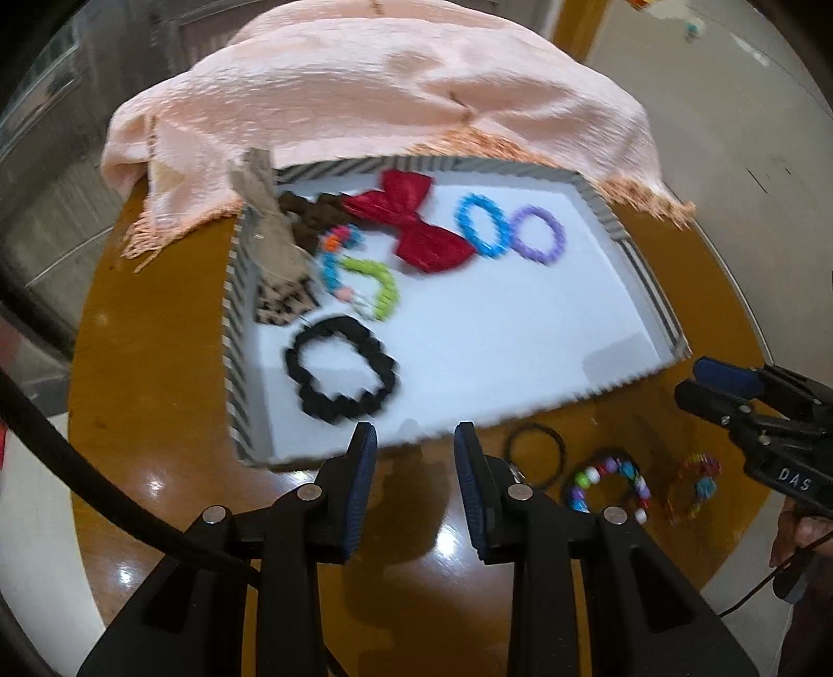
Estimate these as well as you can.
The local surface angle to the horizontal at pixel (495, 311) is 1 degree.
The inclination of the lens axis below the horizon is 62 degrees.
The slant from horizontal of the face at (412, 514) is 0 degrees.
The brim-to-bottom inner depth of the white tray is 3.4 centimetres.
